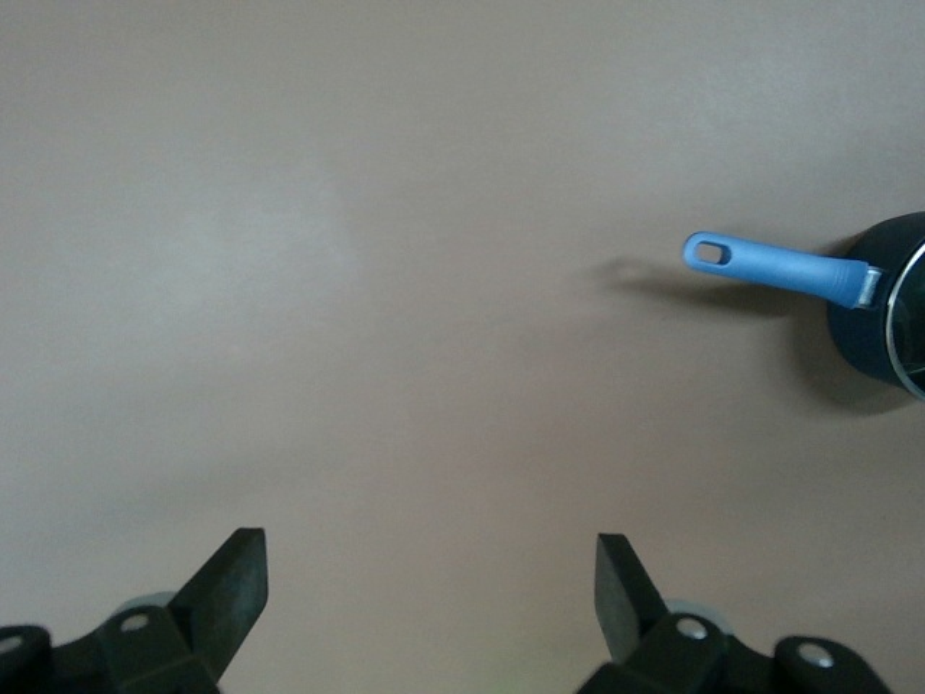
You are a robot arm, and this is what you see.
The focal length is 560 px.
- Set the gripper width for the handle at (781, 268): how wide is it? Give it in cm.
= 3.0
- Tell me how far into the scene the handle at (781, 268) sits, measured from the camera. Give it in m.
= 0.425
